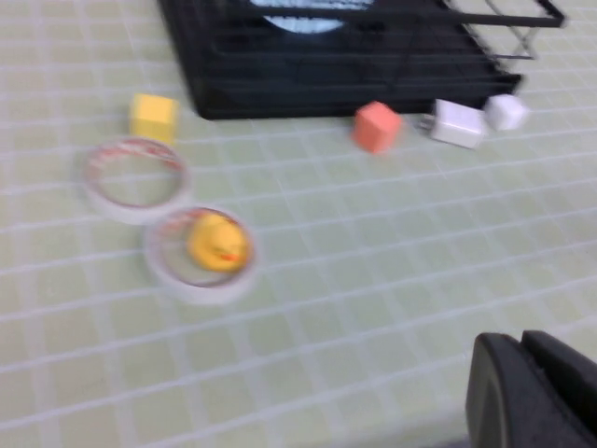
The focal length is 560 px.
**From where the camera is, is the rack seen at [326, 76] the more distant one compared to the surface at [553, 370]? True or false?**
True

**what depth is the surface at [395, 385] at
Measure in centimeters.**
Close to 45.5cm.

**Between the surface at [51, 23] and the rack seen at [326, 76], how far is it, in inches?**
I'd say 12.3in.

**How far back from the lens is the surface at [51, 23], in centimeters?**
Somewhere near 63.2cm.

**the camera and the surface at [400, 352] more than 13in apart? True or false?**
True

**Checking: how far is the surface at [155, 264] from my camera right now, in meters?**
The depth is 0.454m.

